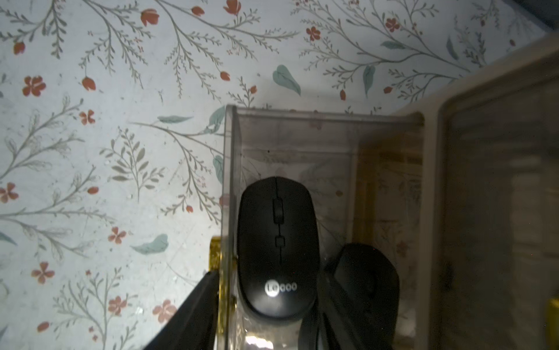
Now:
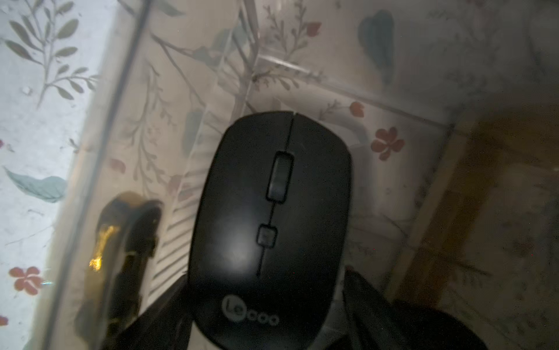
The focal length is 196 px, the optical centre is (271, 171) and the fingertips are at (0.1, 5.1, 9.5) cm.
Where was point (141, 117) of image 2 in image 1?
[189, 176]
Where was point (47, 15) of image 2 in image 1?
[128, 154]
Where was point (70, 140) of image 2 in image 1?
[160, 209]
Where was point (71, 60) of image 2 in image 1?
[147, 168]
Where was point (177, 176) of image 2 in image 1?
[221, 196]
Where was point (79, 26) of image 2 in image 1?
[145, 150]
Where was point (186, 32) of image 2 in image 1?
[196, 124]
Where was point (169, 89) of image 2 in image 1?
[200, 154]
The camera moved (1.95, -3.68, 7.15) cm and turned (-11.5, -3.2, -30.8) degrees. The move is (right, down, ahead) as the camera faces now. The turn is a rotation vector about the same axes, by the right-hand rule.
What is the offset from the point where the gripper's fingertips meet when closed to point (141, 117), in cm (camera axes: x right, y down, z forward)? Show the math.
Same point in image 1: (189, 176)
Lens distortion: small
Corrected for the turn = (189, 176) rotated by (11.5, 3.2, 30.8) degrees = (218, 98)
Disparity in x = 218 − 141 = 77 px
Pixels from centre = 218 − 271 = -53 px
Depth = (focal length × move right − pixels from centre × move ahead) ÷ disparity = (196 × 1.95 − (-53) × 7.15) ÷ 77 = (382.2 − (-378.95)) ÷ 77 = 761.15 ÷ 77 = 9.9 cm
Right of the camera ≈ -6.6 cm
Down from the camera ≈ -2.5 cm
From the fingertips = (right, down, depth) − fingertips = (-6.6, -2.5, 9.9) − (0.1, 5.1, 9.5) = (-6.7, -7.6, 0.4) cm
Is that point where the fingertips would close? no
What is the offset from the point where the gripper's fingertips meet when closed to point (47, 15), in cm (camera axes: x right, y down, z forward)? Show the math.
Same point in image 1: (128, 154)
Lens distortion: small
Corrected for the turn = (128, 154) rotated by (11.5, 3.2, 30.8) degrees = (174, 44)
Disparity in x = 174 − 47 = 127 px
Pixels from centre = 174 − 271 = -97 px
Depth = (focal length × move right − pixels from centre × move ahead) ÷ disparity = (196 × 1.95 − (-97) × 7.15) ÷ 127 = (382.2 − (-693.55)) ÷ 127 = 1075.75 ÷ 127 = 8.5 cm
Right of the camera ≈ -9.8 cm
Down from the camera ≈ -6.3 cm
From the fingertips = (right, down, depth) − fingertips = (-9.8, -6.3, 8.5) − (0.1, 5.1, 9.5) = (-9.9, -11.4, -1.0) cm
Is that point where the fingertips would close? no
